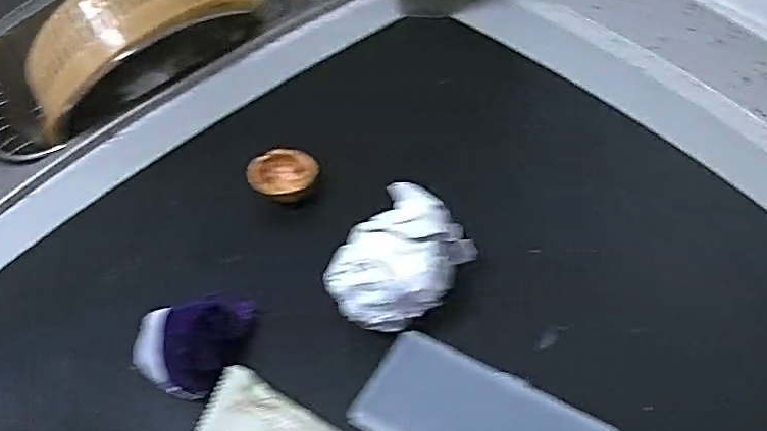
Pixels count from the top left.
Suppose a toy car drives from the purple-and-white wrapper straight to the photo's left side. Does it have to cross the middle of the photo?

No.

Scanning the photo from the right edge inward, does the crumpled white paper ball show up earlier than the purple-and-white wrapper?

Yes.

